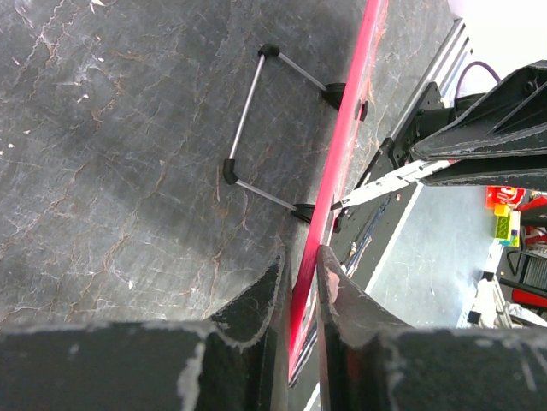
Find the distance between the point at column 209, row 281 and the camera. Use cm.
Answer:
Approximately 36.7 cm.
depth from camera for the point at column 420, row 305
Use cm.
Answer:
Roughly 65.3 cm from the viewpoint.
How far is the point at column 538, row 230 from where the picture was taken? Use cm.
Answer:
Roughly 394.1 cm from the viewpoint.
